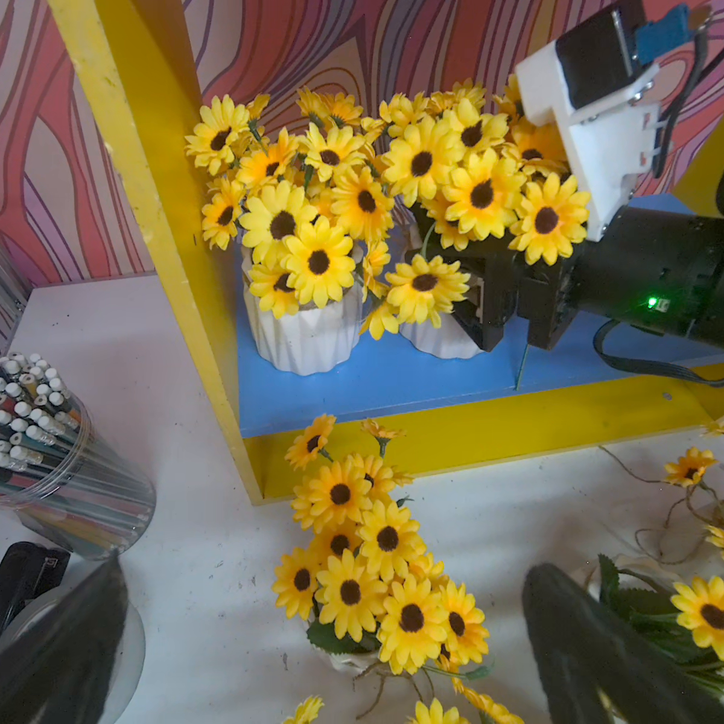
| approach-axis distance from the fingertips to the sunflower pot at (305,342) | 19.6cm. |
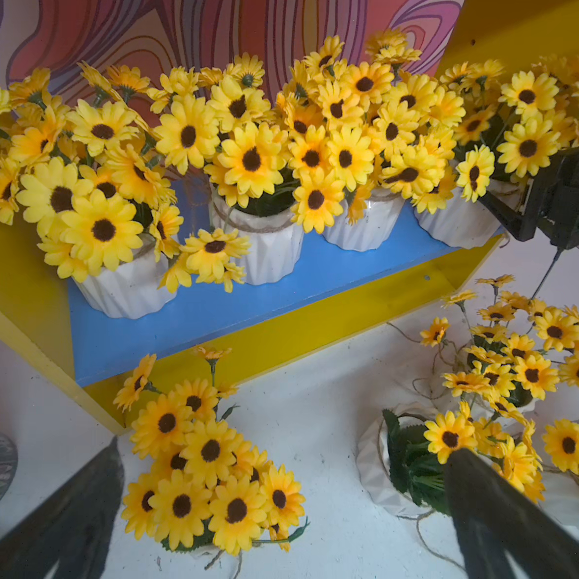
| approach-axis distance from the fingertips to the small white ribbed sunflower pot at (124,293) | 16.5cm. |
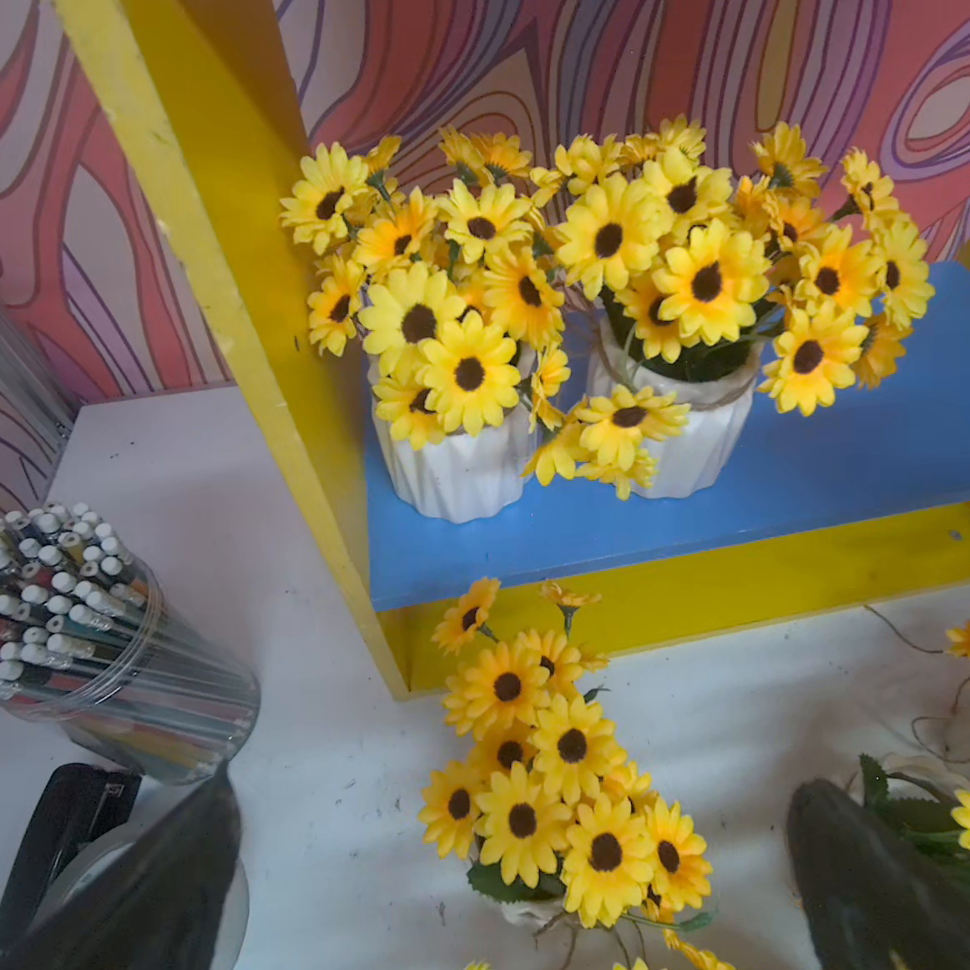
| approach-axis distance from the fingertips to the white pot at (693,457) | 21.5cm. |
